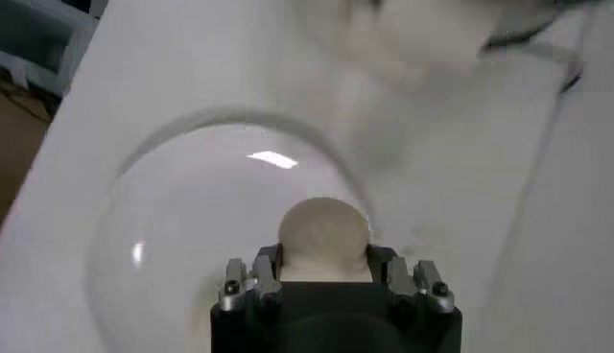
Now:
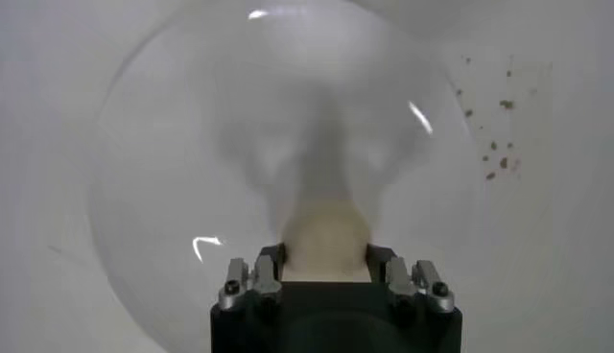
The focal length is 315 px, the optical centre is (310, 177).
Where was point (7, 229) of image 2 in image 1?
[24, 219]
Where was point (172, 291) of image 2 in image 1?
[128, 303]
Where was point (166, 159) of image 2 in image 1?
[163, 210]
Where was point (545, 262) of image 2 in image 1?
out of view
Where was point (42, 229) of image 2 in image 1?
[50, 227]
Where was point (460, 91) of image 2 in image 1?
[379, 230]
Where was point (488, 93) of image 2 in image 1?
[397, 237]
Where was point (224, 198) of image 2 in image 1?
[193, 249]
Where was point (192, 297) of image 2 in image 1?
[141, 313]
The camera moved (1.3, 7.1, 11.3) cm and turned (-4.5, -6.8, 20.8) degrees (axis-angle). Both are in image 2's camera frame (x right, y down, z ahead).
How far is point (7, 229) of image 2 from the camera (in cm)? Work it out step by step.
Same point in image 1: (24, 219)
Lens distortion: small
Without the rotation = (24, 219) rotated by (4.5, 6.8, -20.8) degrees = (114, 274)
Disparity in x = 114 - 7 = 107 px
Pixels from centre = 114 - 310 = -196 px
Depth = (focal length × move right - pixels from centre × move ahead) / disparity = (315 × 1.3 - (-196) × 11.3) / 107 = (409.5 - (-2214.8)) / 107 = 2624.3 / 107 = 24.5 cm
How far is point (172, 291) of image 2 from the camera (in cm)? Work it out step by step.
Same point in image 1: (128, 303)
Lens distortion: small
Without the rotation = (128, 303) rotated by (4.5, 6.8, -20.8) degrees = (226, 315)
Disparity in x = 226 - 172 = 54 px
Pixels from centre = 226 - 310 = -84 px
Depth = (focal length × move right - pixels from centre × move ahead) / disparity = (315 × 1.3 - (-84) × 11.3) / 54 = (409.5 - (-949.2)) / 54 = 1358.7 / 54 = 25.2 cm
